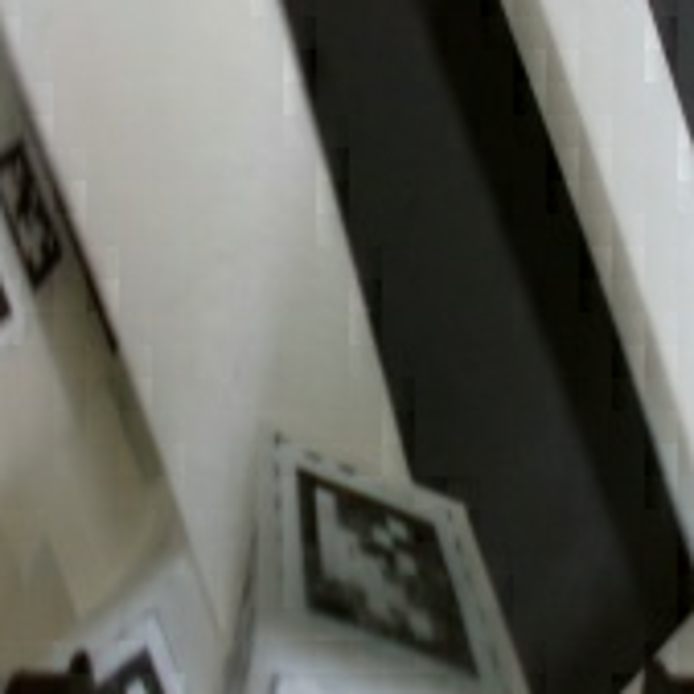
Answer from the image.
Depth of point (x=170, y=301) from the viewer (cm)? roughly 8.5 centimeters
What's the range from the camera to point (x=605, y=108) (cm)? roughly 15.8 centimeters
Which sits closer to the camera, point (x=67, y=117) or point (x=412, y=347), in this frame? point (x=67, y=117)
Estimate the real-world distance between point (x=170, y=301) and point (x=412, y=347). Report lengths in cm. roughly 12.0 centimeters
